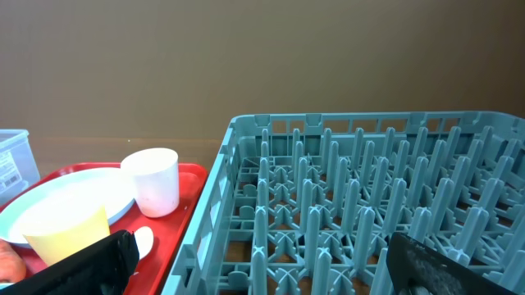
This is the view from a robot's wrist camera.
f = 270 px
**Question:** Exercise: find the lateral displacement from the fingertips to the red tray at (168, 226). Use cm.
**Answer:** Something like 12.8 centimeters left.

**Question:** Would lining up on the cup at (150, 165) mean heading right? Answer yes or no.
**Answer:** no

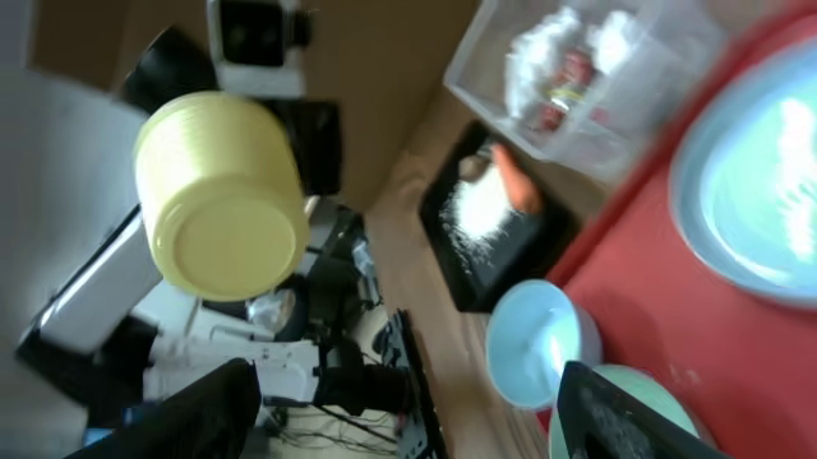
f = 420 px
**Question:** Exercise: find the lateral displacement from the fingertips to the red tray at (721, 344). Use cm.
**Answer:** Something like 22.6 centimeters right.

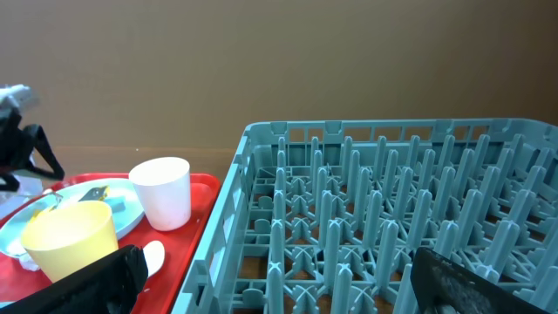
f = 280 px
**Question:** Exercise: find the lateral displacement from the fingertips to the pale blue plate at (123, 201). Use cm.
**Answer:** Something like 23.0 centimeters left.

